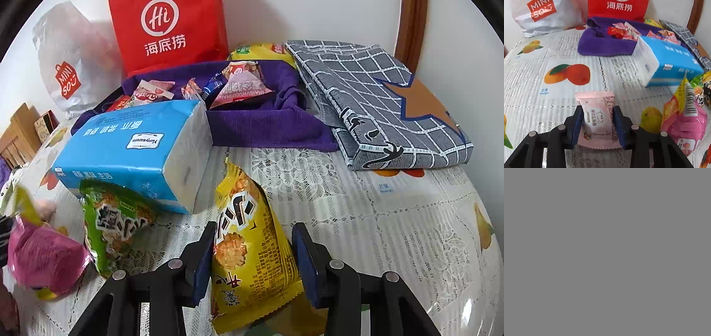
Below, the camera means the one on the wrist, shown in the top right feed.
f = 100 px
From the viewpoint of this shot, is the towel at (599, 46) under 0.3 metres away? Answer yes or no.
yes
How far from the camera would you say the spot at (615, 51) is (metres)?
approx. 0.196 metres
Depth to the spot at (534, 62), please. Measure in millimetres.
approx. 173 millimetres
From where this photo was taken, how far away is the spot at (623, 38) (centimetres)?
approx. 23.9 centimetres
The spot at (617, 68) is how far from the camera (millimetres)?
approx. 184 millimetres
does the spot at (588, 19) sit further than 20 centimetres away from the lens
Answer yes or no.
yes
